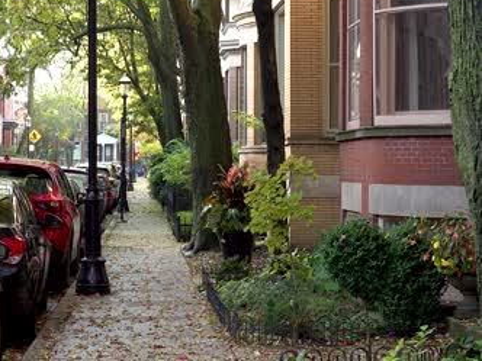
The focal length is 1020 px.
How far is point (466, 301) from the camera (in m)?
8.98
